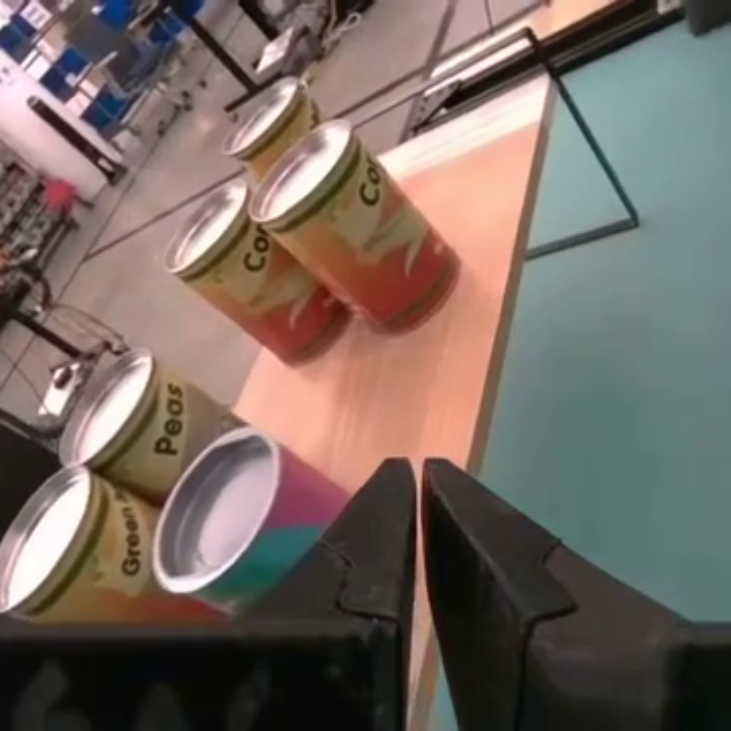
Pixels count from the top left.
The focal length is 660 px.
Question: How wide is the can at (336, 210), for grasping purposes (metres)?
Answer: Approx. 0.060m

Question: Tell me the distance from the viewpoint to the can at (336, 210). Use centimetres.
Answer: Approx. 31.4cm

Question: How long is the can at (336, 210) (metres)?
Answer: Approx. 0.114m

